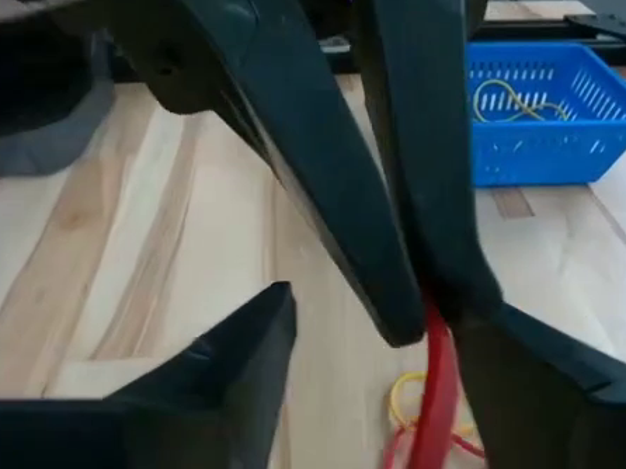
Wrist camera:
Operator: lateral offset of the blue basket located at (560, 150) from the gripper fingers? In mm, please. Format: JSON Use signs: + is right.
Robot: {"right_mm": 127}
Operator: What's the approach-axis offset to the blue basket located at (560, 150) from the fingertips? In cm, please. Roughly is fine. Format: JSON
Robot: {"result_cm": 18}
